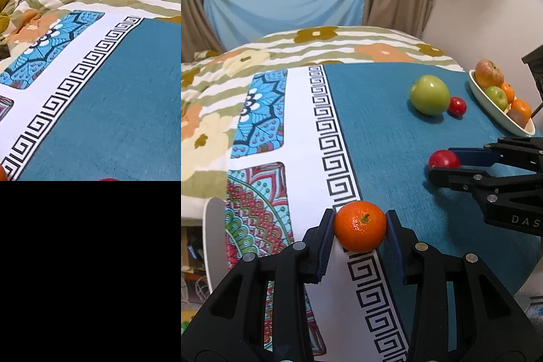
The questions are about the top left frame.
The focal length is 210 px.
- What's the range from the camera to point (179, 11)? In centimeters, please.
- approx. 65.7 cm
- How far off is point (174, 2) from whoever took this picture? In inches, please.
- approx. 28.6 in
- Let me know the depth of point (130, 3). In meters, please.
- approx. 0.766 m
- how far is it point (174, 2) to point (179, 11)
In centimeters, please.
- approx. 9.9 cm
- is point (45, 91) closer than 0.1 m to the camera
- no
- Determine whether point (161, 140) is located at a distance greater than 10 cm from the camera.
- yes
